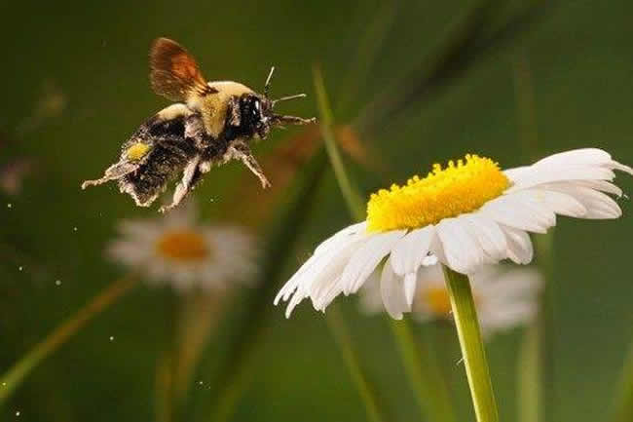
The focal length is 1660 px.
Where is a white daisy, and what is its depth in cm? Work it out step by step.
Location: (456, 224)
Edges: (275, 300), (625, 166)
Size in pixels = √((625 - 275)² + (300 - 166)²) = 375 px
Real size ≈ 3.5 cm
Distance = focal length · real size / size in pixels = 1660 · 3.5 / 375 = 15.5 cm
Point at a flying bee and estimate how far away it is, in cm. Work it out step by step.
Location: (193, 128)
Edges: (82, 188), (273, 71)
Size in pixels = √((273 - 82)² + (188 - 71)²) = 224 px
Real size ≈ 2.3 cm
Distance = focal length · real size / size in pixels = 1660 · 2.3 / 224 = 17.0 cm
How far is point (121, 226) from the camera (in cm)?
22.8
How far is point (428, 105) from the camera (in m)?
0.239
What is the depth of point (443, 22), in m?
0.245
